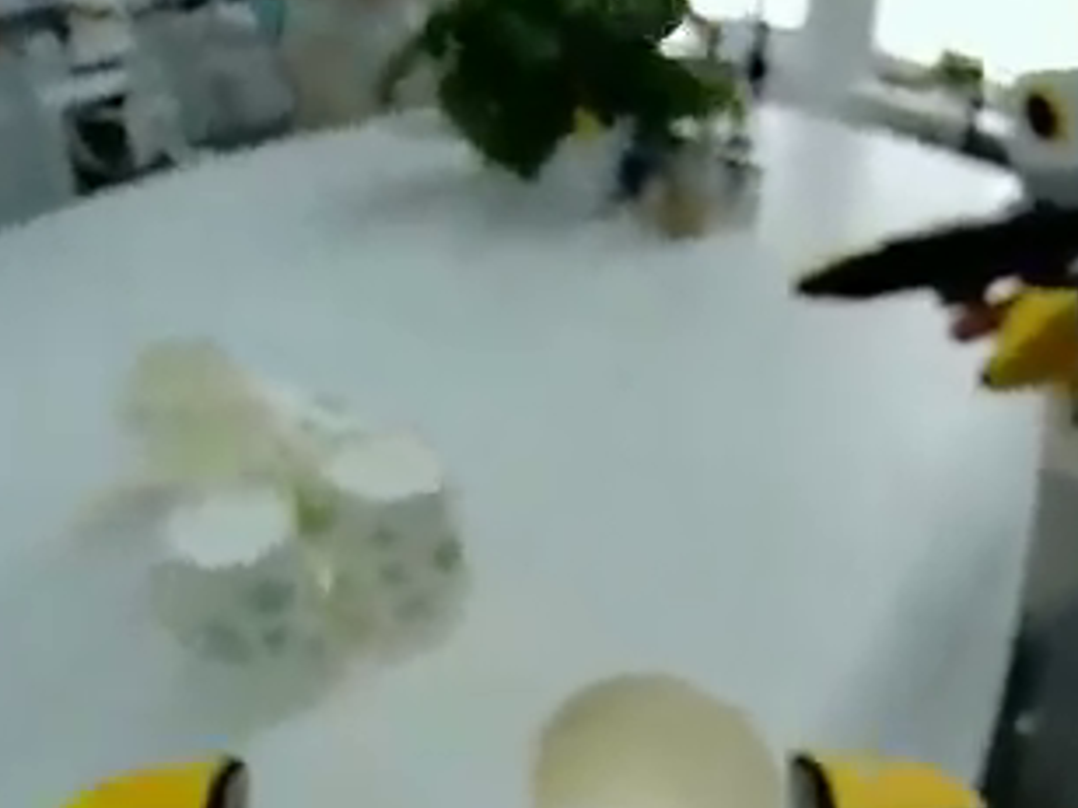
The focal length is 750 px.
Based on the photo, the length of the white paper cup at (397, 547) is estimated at 9.3 centimeters.
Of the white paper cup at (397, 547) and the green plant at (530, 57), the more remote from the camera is the green plant.
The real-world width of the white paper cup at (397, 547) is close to 5.2 centimeters.
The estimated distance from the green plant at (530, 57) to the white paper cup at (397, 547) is 56.2 centimeters.
